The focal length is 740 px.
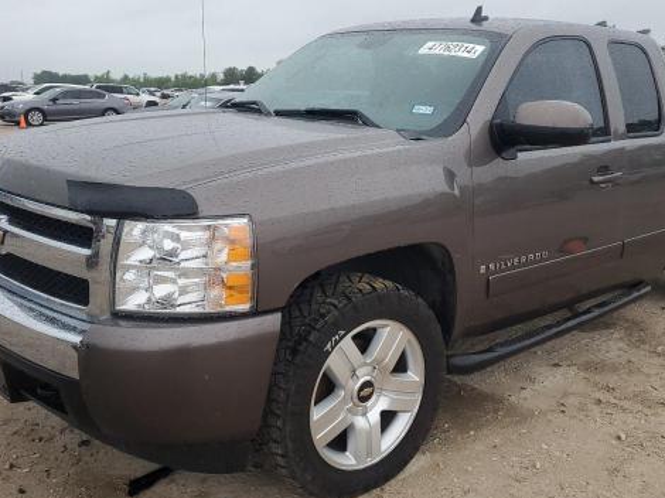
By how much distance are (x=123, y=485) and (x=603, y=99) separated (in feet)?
9.19

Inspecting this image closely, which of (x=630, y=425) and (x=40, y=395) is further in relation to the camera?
(x=630, y=425)

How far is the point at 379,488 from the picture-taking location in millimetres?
2805

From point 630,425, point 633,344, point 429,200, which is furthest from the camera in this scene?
point 633,344

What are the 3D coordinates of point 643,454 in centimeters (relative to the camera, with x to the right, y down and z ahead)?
(132, 87, 306)

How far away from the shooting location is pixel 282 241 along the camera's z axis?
7.45 feet

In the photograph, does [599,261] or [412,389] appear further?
[599,261]

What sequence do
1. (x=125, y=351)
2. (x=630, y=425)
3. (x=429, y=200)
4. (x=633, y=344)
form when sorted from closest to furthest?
(x=125, y=351), (x=429, y=200), (x=630, y=425), (x=633, y=344)

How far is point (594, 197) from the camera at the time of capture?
11.1 feet

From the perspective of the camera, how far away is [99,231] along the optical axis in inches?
86.5

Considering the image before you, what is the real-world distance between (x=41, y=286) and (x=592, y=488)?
2142mm

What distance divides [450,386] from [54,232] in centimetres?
213

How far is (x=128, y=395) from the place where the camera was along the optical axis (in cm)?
216

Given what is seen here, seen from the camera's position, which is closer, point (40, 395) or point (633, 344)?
point (40, 395)

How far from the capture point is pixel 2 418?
11.0 ft

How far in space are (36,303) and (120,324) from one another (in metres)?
0.45

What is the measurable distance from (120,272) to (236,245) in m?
0.34

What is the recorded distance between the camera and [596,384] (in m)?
3.78

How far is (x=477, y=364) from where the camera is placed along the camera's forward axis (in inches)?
119

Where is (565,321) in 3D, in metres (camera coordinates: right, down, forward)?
(1.16, 0.36, 3.63)

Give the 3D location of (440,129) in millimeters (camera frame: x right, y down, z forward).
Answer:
(426, -470, 2876)

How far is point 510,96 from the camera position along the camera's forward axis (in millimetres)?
3096

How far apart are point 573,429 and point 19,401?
7.53 feet
